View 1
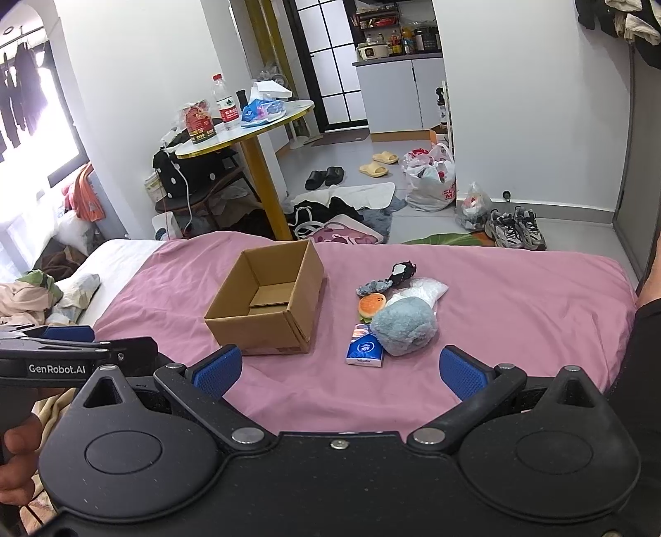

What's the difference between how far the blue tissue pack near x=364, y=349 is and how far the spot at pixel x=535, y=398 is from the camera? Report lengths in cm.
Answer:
35
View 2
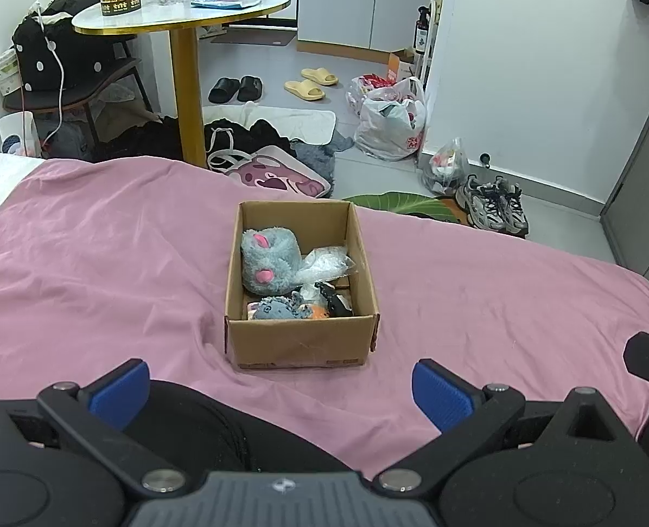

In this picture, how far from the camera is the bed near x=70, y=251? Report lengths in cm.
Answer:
51
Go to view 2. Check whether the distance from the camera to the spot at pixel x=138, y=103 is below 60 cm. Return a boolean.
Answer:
false
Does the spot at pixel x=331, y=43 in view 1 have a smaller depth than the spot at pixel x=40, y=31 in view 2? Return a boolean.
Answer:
false
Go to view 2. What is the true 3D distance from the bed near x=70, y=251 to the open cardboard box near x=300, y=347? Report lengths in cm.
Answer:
39
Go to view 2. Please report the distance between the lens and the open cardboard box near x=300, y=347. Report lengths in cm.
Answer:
40
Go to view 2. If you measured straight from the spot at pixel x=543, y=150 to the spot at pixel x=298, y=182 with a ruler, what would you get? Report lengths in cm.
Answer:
96
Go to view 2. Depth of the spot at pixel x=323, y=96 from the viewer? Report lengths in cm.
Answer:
181
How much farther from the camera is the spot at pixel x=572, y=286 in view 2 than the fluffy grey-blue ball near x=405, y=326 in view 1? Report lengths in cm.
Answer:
17
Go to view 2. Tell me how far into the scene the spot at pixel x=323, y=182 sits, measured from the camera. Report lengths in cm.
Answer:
128
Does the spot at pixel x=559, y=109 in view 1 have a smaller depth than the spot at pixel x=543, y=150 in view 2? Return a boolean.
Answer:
true
